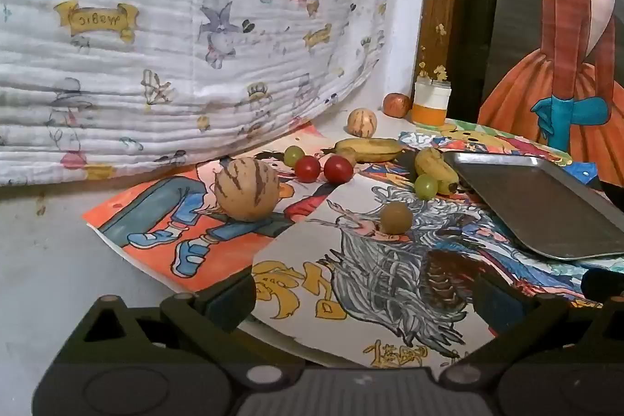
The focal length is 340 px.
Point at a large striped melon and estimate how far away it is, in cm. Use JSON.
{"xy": [247, 187], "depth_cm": 24.2}
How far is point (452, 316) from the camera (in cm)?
17.8
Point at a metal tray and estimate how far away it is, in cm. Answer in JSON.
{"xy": [555, 216], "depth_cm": 36.1}
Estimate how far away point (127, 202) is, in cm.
23.9
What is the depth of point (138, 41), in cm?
20.2
